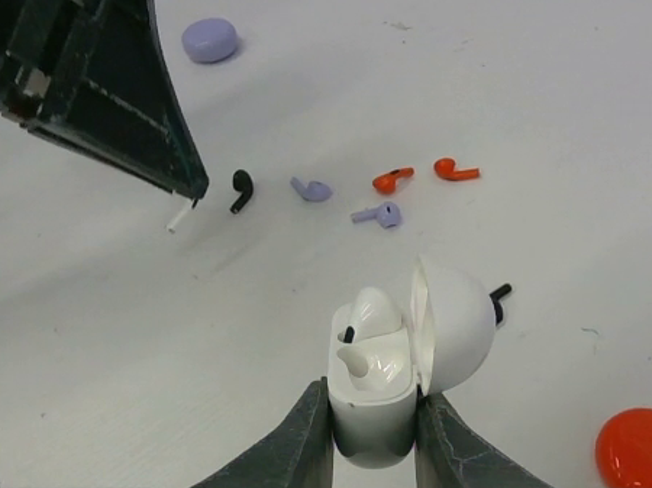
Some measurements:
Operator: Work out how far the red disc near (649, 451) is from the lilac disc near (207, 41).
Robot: 47.2 cm
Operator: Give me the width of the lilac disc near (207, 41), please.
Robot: 4.8 cm
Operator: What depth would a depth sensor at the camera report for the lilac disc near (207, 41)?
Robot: 48.9 cm
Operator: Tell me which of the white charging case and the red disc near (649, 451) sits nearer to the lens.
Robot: the white charging case
